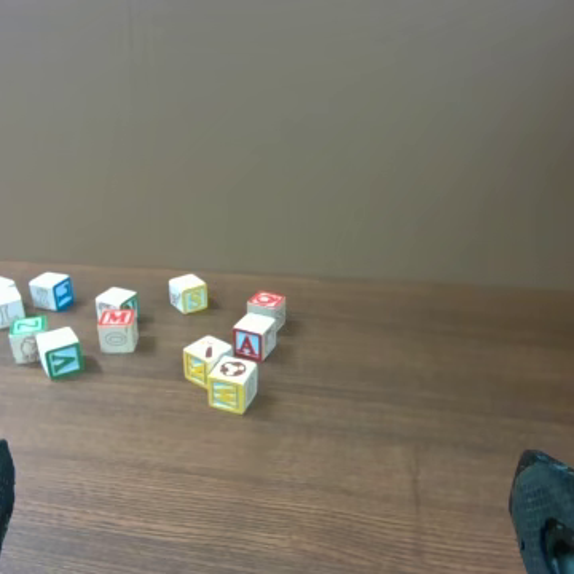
Measured from the camera, the ball-marked cube seen at column 233, row 373 is 0.398 meters away.
The width of the ball-marked cube seen at column 233, row 373 is 0.036 meters.
